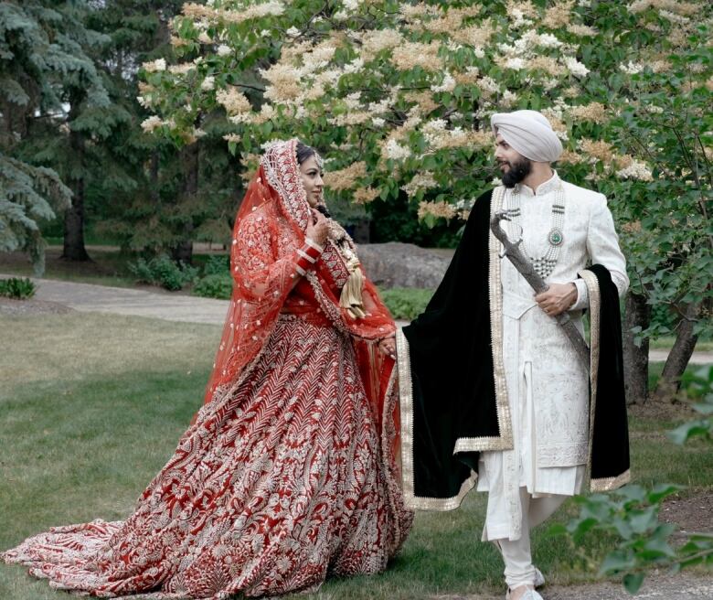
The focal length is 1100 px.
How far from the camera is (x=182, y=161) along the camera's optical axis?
23125 mm

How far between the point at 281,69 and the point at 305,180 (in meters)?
3.23

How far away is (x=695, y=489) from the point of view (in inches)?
254

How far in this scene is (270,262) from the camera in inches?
190

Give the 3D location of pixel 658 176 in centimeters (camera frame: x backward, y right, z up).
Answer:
(-605, 166, 68)

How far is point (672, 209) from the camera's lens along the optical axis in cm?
566

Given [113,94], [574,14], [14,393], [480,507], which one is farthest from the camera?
[113,94]

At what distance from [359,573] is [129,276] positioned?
20.1m

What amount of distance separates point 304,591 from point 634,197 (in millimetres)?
2885

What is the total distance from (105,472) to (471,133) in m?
3.27

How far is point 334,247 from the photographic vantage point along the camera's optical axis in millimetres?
4910

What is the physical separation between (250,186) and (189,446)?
1.23 m

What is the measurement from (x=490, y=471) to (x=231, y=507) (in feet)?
3.65

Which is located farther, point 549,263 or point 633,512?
point 549,263

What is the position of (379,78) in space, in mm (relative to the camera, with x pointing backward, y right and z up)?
(-7734, 164, 1559)

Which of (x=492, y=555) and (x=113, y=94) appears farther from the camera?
(x=113, y=94)

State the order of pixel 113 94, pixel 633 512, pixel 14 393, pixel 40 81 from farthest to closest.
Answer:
pixel 113 94 → pixel 40 81 → pixel 14 393 → pixel 633 512

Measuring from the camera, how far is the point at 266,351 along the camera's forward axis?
4887 mm

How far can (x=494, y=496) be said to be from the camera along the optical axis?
4.30 m

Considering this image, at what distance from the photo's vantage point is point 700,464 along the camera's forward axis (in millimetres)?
7414

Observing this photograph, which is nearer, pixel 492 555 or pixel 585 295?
pixel 585 295

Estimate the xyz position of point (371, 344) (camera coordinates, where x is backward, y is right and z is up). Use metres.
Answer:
(-5.04, 0.07, -0.20)

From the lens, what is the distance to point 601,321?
4.21 metres
